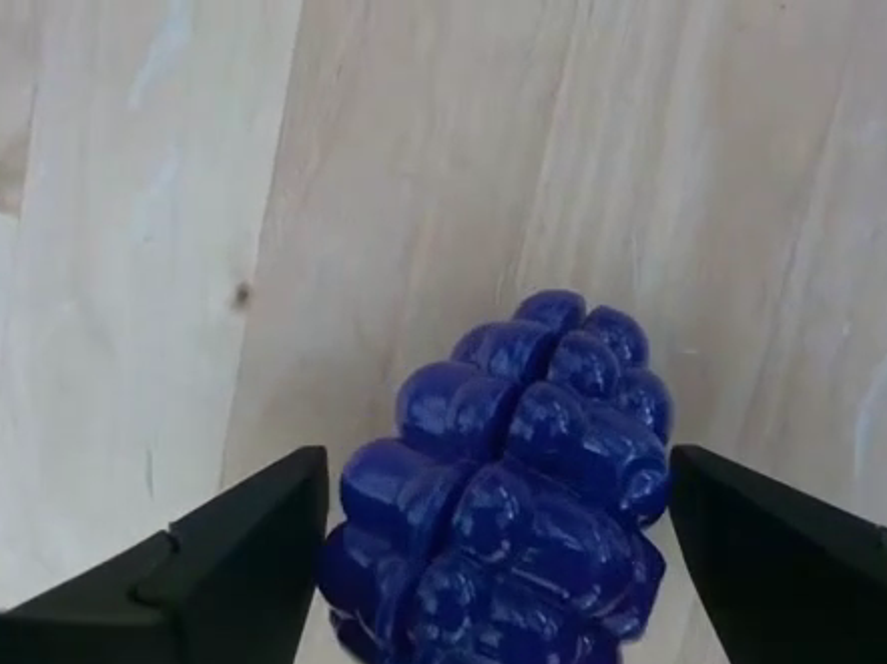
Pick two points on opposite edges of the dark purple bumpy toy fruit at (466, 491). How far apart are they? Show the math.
Physical size: about 4.5 cm
Edge pixels: (355, 453), (662, 559)
Size in pixels = sqrt((662 - 355)^2 + (559 - 453)^2) = 325 px
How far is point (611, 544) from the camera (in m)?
0.081
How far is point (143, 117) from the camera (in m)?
0.121
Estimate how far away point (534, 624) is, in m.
0.078
